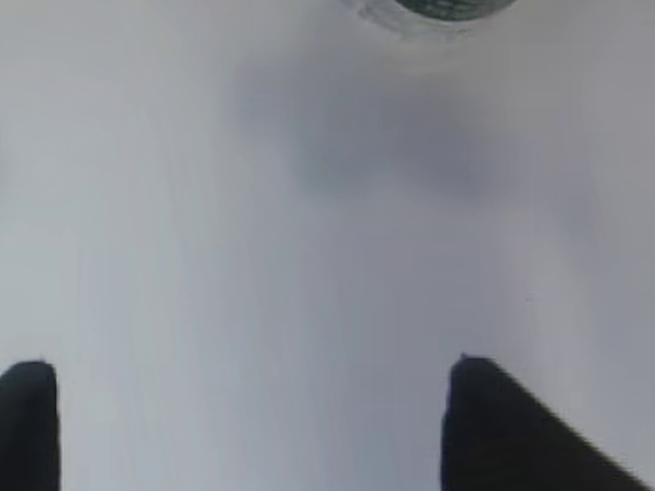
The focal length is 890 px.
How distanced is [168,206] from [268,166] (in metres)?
0.034

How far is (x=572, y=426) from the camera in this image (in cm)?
29.8

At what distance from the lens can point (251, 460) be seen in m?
0.280

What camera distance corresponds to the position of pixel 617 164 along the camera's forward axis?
30.3 centimetres

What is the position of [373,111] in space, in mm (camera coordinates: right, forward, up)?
(15, 290, 43)

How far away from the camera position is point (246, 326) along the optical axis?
28.1cm

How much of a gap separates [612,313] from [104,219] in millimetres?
165

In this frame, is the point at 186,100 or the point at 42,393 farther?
the point at 186,100

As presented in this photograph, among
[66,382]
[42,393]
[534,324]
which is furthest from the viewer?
[534,324]

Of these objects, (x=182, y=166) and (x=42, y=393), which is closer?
(x=42, y=393)

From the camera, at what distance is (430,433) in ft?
0.951

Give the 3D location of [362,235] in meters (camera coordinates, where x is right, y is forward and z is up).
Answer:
(0.011, 0.288, 0.003)

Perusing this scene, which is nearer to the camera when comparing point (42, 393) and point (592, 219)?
point (42, 393)

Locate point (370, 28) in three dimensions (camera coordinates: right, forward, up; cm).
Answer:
(1.4, 29.0, 7.1)

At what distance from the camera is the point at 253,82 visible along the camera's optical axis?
28.4cm

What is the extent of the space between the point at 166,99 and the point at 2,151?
2.12 inches

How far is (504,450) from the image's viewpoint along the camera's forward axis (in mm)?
100

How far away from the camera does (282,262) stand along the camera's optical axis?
28.3 cm

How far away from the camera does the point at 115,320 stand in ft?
0.900

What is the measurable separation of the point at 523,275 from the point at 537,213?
2.1 cm

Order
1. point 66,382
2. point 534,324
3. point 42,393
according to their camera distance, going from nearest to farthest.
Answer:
point 42,393, point 66,382, point 534,324

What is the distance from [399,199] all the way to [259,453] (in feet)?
0.299

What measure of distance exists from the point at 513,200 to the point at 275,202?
7.7 centimetres
